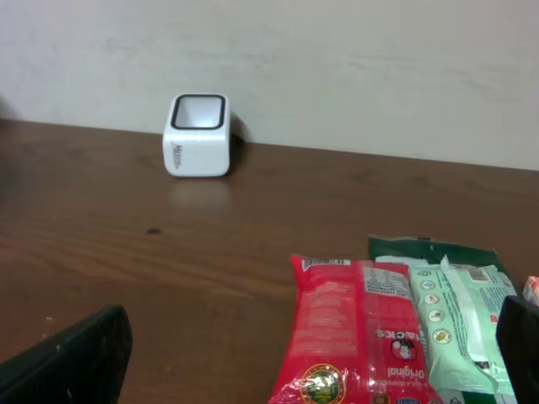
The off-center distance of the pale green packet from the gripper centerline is 12.4 centimeters to the right.
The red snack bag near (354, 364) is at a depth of 23.4 centimeters.
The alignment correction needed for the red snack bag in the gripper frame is 3.0 centimeters to the right and 12.2 centimeters down.
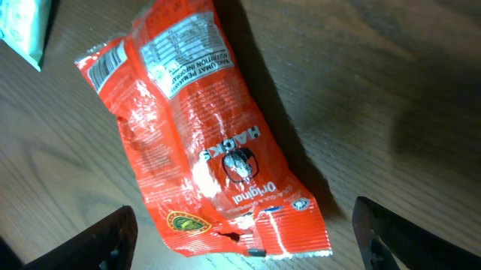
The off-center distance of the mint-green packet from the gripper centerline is 16.9 centimeters to the left.
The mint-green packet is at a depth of 19.0 centimeters.
